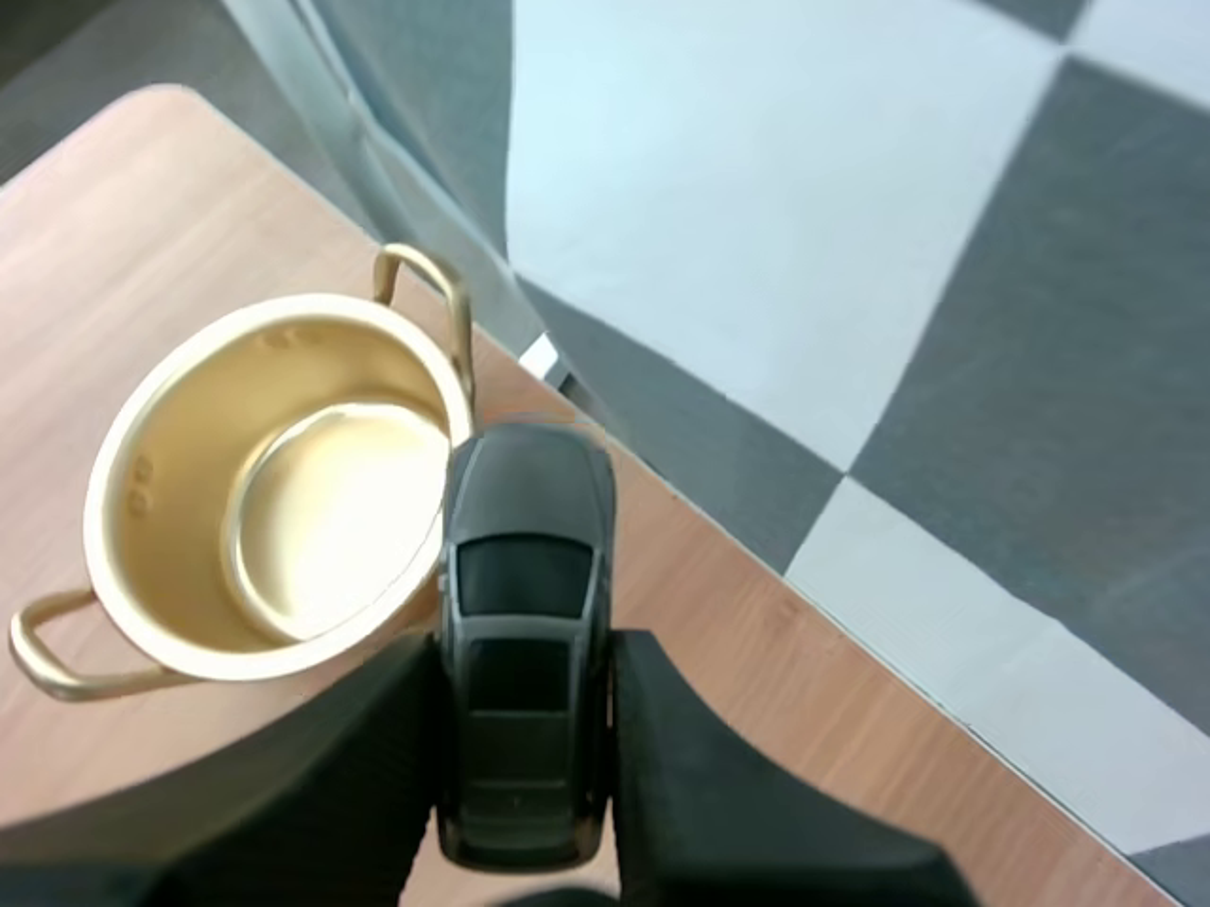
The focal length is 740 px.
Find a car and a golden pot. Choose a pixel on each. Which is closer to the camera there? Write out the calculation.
Car: pixel (532, 496), depth ≈ 11.2 cm
Golden pot: pixel (292, 397), depth ≈ 32.8 cm
Comparison: 11.2 < 32.8
Closer to the camera: car
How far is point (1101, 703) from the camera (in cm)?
23.7
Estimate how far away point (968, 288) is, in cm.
16.2
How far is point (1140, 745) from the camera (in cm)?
23.8
